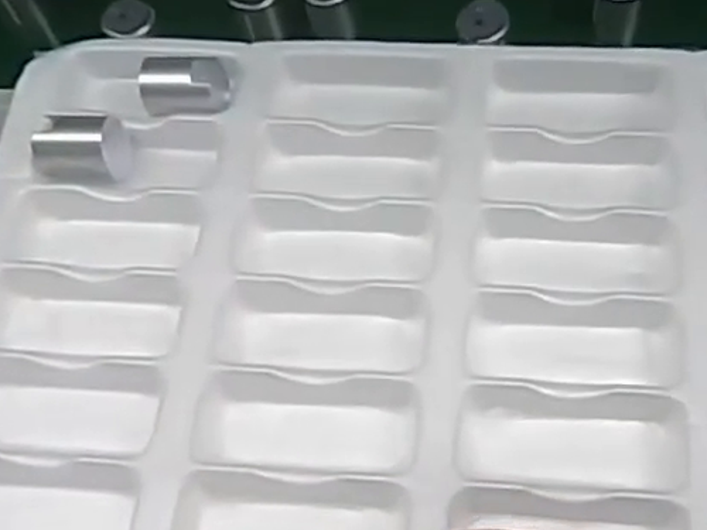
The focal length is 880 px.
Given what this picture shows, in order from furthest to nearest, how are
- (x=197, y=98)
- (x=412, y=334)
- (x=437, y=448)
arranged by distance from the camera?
(x=197, y=98) → (x=412, y=334) → (x=437, y=448)

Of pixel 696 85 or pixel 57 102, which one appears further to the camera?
pixel 57 102

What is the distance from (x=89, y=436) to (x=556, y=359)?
22.1cm

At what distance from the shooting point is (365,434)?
37.5 centimetres

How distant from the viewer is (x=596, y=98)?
1.424 feet

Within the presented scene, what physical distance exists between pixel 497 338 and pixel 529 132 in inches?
4.22

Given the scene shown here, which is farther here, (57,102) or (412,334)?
(57,102)

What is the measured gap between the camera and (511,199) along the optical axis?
423 millimetres

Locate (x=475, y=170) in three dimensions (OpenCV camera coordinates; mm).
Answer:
(59, -45, 416)

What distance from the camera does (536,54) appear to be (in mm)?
448

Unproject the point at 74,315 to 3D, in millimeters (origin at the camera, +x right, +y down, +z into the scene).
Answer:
(-131, 25, 435)

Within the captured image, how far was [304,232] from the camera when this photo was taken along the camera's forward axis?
428 millimetres

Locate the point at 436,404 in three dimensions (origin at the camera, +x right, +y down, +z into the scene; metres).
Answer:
(0.034, 0.058, 0.359)

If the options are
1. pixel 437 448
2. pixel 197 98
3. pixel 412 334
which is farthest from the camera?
pixel 197 98

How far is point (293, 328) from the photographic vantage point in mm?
400

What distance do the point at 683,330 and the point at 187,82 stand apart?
0.263 metres

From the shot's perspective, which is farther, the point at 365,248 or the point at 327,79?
the point at 327,79

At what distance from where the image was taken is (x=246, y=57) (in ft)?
1.533

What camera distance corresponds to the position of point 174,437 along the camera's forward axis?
368 millimetres

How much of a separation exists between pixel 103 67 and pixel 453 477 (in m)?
0.290

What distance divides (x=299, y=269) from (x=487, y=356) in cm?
9.8

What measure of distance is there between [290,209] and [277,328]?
0.065m

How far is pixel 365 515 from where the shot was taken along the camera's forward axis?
1.176 ft
